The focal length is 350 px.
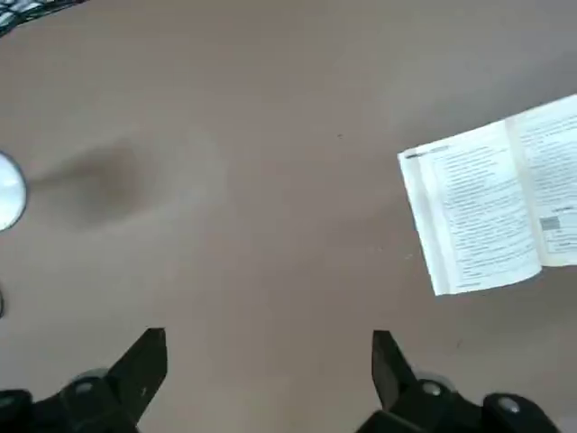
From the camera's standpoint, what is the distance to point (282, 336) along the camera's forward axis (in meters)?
0.58

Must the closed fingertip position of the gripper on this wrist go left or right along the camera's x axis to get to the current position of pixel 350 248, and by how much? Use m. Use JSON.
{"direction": "right", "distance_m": 0.104}

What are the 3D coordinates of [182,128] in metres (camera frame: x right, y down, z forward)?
(-0.166, -0.144, 0.540)

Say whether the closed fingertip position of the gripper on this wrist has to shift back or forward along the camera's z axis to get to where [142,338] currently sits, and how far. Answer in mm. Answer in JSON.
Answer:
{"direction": "back", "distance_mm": 27}

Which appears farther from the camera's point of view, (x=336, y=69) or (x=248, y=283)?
(x=248, y=283)

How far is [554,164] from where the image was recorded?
1.649 ft

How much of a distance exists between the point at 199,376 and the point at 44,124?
0.48 m

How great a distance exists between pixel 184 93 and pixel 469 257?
50.0 centimetres

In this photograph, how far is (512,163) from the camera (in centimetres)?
50.9

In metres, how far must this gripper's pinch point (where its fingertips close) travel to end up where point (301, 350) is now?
0.46

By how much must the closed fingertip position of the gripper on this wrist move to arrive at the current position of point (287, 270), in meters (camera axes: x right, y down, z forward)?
(0.004, 0.028, 0.412)

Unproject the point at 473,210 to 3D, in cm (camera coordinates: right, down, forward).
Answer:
(26.9, -1.6, 51.0)

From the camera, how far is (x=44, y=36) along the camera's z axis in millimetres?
526

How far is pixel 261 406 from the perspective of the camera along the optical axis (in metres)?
0.61

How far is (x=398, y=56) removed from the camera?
51.5 cm

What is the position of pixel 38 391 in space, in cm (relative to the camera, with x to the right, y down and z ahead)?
(-44.5, 30.0, 61.3)

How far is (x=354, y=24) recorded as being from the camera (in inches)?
20.11

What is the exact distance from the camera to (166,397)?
60.8 centimetres

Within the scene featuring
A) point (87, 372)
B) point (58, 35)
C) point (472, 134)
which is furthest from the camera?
point (87, 372)

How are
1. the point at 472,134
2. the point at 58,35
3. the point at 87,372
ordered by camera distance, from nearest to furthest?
the point at 472,134
the point at 58,35
the point at 87,372

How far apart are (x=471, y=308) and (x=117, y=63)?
0.68m

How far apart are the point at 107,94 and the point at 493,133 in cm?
57.7

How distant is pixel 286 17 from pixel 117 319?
554mm

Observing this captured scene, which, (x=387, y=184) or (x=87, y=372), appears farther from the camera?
(x=87, y=372)

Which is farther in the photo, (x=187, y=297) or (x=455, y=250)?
(x=187, y=297)

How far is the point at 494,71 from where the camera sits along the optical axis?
514 mm

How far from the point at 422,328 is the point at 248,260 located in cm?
30.8
